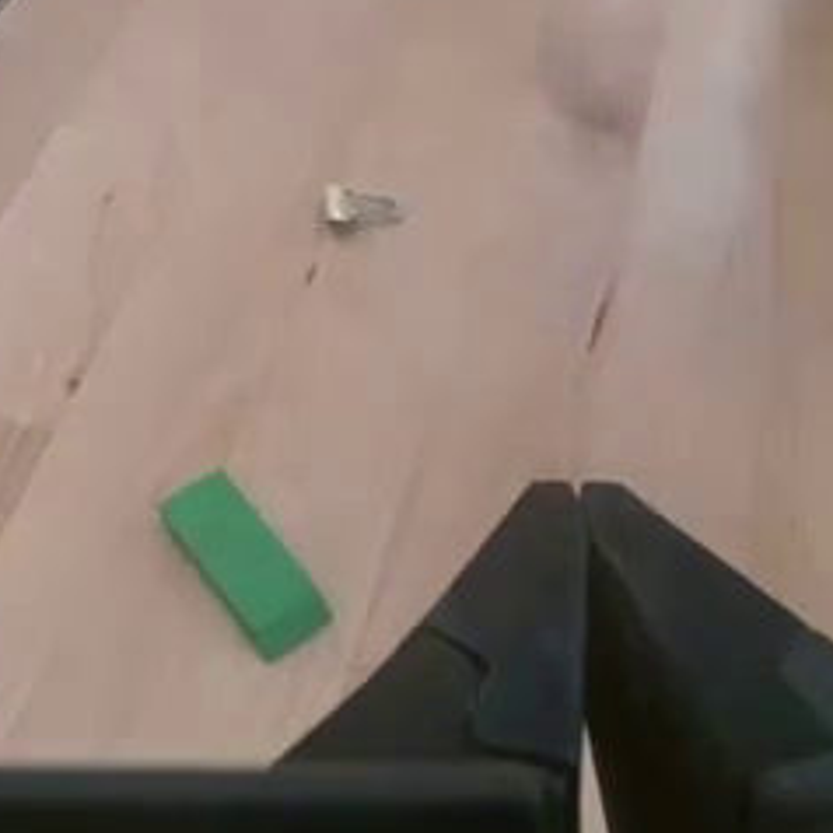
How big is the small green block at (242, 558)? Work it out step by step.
True size ≈ 5.2 cm
Edge pixels: (187, 483), (303, 641)
Size in pixels = √((303 - 187)² + (641 - 483)²) = 196 px
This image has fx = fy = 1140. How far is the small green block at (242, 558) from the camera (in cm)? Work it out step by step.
Depth = focal length · true size / size in pixels = 1140 · 5.2 / 196 = 30.2 cm
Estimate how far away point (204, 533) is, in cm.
28.5
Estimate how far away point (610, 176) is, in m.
0.383
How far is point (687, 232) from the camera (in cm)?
37.2
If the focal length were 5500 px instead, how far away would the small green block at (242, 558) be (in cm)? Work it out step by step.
Depth = focal length · true size / size in pixels = 5500 · 5.2 / 196 = 145.9 cm
